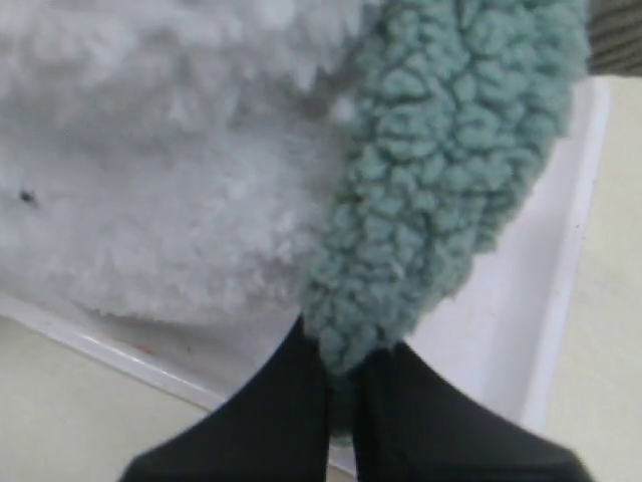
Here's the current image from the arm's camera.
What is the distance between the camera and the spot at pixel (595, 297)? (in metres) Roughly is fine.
~0.19 m
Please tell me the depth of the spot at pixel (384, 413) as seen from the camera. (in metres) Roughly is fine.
~0.07 m
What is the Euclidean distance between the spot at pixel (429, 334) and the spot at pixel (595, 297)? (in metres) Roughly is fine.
~0.06 m
